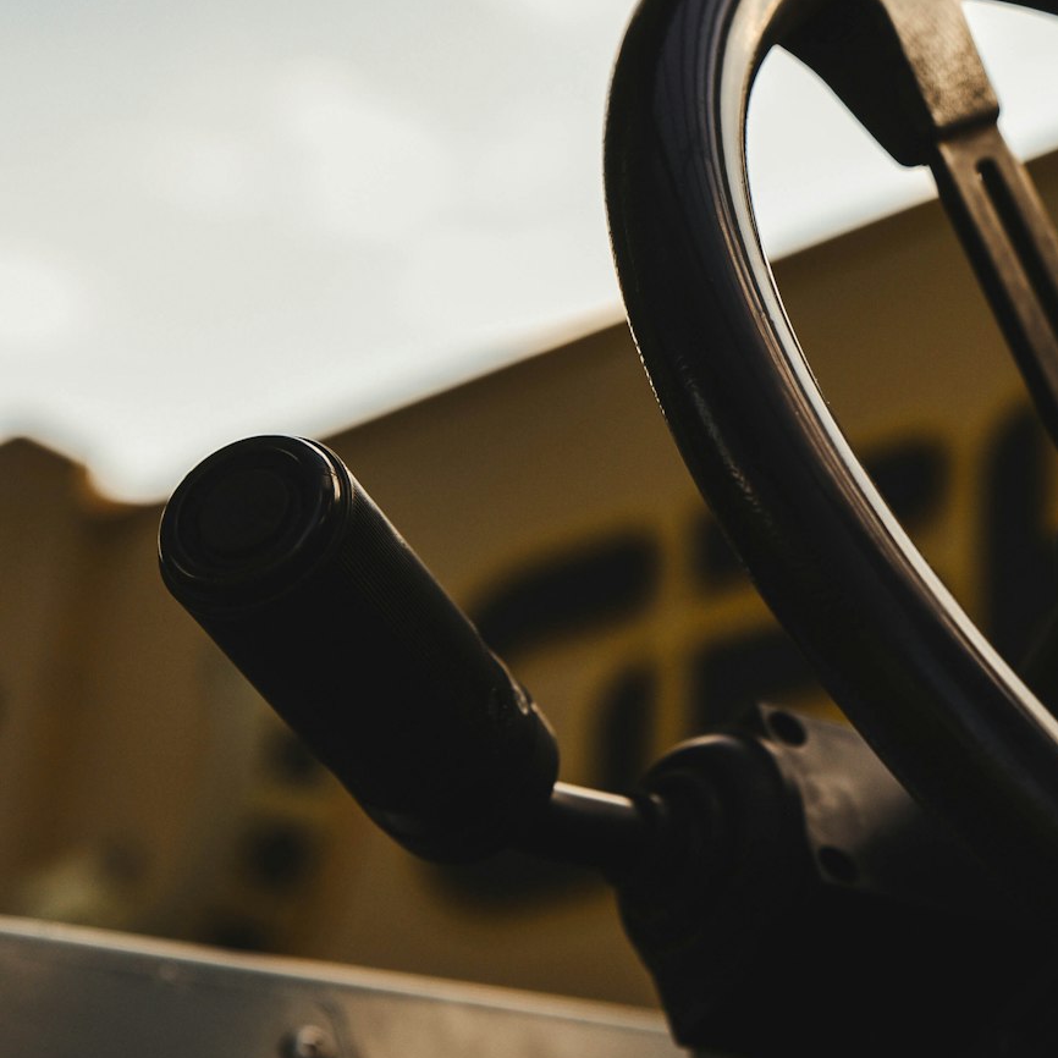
Would you mind estimating how wide the control lever is?

3.9 centimetres

depth from camera for the control lever

53.2 centimetres

